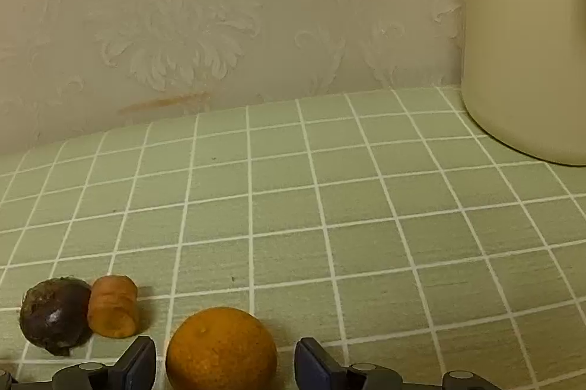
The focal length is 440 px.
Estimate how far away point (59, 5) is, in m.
0.290
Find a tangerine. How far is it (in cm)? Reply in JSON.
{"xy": [222, 360], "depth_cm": 14.2}
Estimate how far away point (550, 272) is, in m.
0.168
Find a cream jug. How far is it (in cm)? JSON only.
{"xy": [552, 9], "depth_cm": 16.0}
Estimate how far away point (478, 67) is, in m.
0.234
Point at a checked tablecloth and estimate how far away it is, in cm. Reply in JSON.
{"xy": [404, 246], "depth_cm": 20.0}
